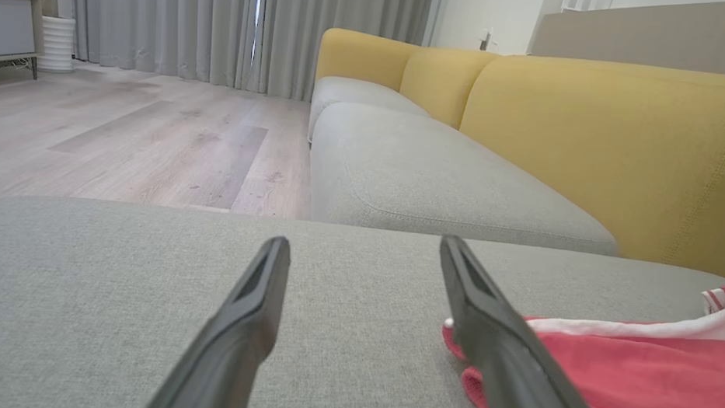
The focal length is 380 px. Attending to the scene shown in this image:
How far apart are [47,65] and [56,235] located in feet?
9.97

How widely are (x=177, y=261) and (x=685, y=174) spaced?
83.5 cm

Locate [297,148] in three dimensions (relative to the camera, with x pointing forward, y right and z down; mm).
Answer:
(2019, -345, -290)

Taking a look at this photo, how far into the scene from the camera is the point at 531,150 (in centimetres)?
113.8

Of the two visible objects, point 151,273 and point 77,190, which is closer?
point 151,273

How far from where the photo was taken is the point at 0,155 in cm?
124.9

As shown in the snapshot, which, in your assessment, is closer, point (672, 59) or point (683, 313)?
point (683, 313)

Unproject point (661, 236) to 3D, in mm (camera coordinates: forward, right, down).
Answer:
(706, 568, 62)

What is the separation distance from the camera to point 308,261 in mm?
337

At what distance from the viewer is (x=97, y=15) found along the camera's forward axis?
3113 millimetres

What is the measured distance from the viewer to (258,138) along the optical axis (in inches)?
81.65

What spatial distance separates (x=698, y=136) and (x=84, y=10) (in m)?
4.04

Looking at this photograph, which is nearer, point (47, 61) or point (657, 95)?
point (657, 95)

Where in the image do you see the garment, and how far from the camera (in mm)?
[643,387], 232 mm

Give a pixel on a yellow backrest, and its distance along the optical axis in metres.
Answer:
(643, 139), 0.774 metres

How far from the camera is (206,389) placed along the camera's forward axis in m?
0.06

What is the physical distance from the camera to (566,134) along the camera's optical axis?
1001mm

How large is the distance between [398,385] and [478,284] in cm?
16.3

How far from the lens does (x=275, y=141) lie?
6.817 feet
